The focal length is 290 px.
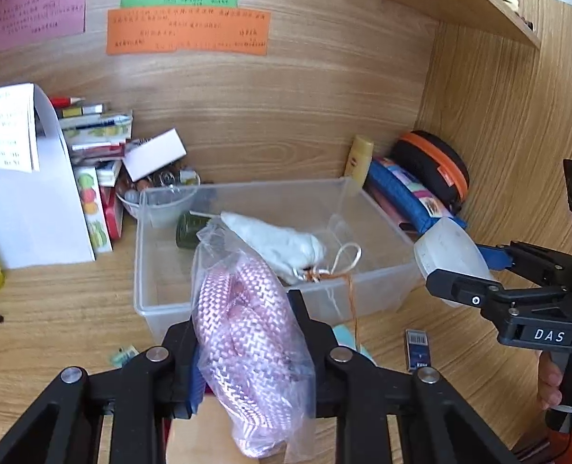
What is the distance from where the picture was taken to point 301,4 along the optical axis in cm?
30.7

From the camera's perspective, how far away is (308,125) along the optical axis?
434mm

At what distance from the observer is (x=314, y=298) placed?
0.228m

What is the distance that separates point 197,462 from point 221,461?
0.013 m

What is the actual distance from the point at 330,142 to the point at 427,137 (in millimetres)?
168

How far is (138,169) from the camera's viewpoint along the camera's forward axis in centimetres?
29.5

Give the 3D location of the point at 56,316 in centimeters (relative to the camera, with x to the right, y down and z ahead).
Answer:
(-22.2, 8.6, 21.2)

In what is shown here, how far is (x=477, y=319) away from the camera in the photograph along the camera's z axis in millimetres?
310

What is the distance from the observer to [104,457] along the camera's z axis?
0.417ft

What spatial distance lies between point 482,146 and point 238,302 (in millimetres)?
471

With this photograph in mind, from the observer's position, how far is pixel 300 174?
0.484 m

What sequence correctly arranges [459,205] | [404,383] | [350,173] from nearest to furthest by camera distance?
1. [404,383]
2. [459,205]
3. [350,173]

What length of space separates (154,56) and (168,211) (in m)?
0.199

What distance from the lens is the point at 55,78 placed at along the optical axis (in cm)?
23.8

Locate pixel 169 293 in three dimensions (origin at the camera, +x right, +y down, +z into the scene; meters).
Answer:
(-0.116, 0.062, 0.273)

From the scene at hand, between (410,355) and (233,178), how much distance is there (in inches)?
13.51

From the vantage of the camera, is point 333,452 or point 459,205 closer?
point 333,452

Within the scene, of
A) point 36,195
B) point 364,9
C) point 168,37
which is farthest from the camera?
point 364,9

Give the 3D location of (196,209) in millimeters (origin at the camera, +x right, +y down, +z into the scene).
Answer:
(-100, -26, 318)

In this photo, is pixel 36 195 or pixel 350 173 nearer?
pixel 36 195

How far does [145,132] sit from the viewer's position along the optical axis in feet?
1.115

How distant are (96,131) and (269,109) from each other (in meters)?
0.241

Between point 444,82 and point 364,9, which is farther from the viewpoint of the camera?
point 444,82
